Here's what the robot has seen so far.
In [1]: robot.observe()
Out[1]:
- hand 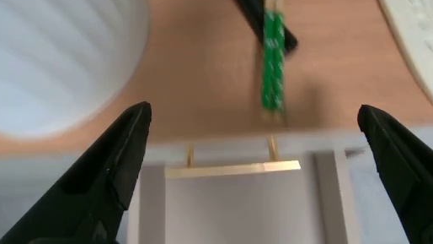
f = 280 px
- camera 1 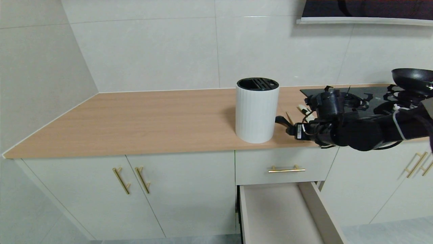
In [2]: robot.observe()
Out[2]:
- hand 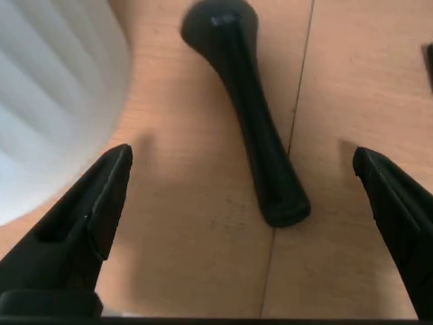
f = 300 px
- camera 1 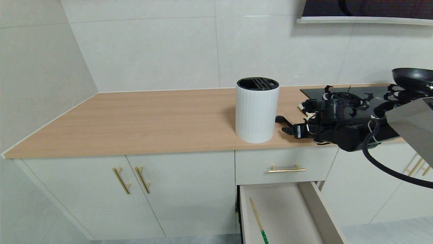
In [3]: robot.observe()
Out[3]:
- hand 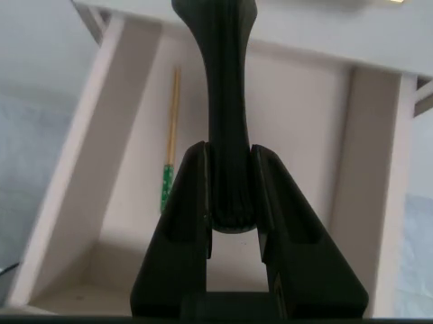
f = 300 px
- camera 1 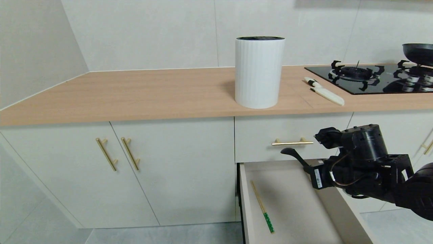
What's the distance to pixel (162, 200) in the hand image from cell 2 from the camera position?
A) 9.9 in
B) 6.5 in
B
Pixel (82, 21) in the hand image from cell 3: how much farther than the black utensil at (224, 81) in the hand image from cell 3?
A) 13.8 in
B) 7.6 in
B
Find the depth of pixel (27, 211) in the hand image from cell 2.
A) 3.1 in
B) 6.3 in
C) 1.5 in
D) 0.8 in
B
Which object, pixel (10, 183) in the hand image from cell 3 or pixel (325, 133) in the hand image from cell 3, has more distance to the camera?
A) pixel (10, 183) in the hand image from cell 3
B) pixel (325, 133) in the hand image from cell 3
A
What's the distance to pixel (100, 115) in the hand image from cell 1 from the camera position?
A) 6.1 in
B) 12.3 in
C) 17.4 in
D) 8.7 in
D
